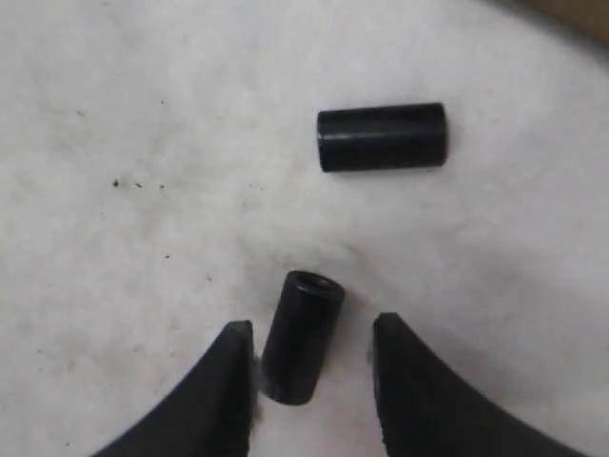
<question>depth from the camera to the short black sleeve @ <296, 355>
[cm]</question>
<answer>The depth is 13 cm.</answer>
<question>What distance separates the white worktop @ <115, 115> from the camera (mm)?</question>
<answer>It's roughly 135 mm from the lens.</answer>
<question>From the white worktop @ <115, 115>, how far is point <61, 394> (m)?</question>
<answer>Close to 0.09 m.</answer>
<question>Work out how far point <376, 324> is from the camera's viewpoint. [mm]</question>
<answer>I'd say 111 mm.</answer>
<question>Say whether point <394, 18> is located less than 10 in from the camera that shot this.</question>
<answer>Yep</answer>
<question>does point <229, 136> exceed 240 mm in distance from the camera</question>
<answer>Nope</answer>
